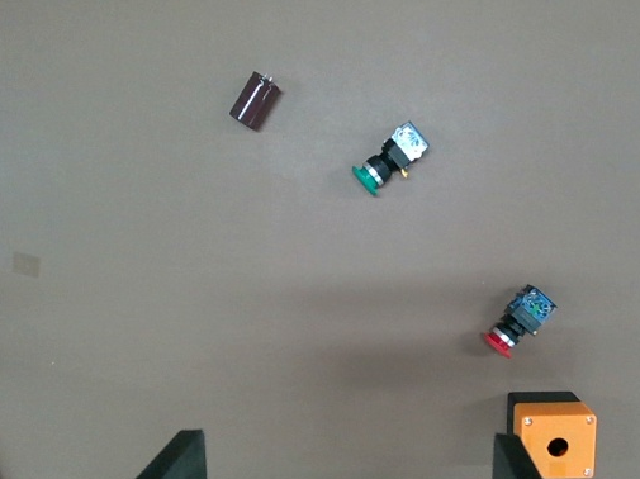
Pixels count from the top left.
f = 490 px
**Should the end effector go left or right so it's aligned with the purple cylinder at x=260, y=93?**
left

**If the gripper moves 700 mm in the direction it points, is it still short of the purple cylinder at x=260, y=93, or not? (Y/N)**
N

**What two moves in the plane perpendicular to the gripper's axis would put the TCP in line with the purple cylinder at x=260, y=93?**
left: 113 mm / up: 194 mm

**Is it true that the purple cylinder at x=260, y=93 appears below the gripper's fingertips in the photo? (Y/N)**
N

